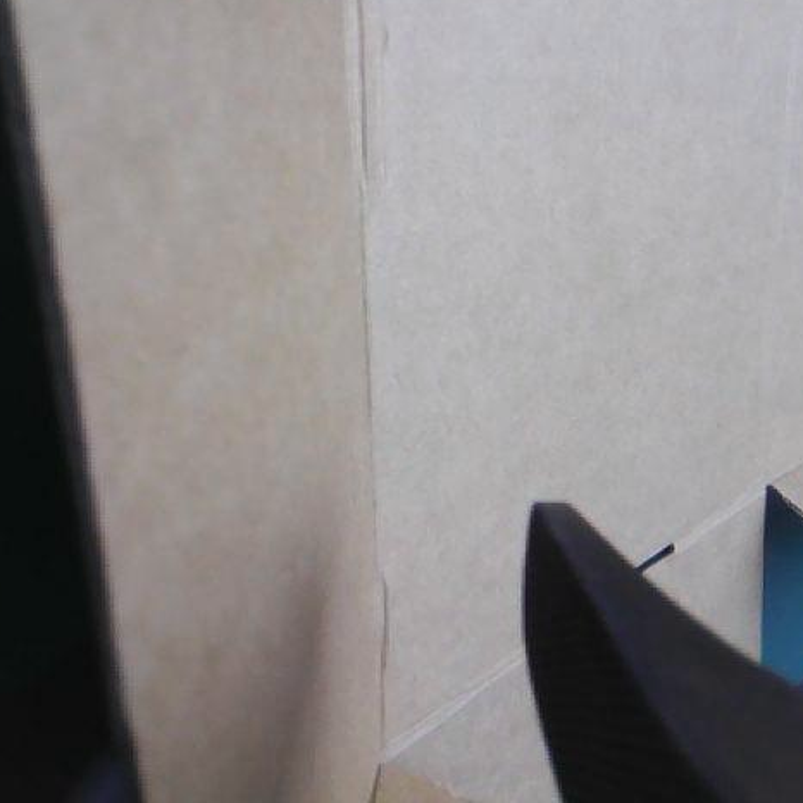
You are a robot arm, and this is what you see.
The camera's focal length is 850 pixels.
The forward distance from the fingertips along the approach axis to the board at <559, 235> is 0.10m.
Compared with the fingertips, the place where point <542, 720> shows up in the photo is lower.
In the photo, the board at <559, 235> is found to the right of the gripper.
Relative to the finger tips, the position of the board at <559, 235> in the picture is higher.
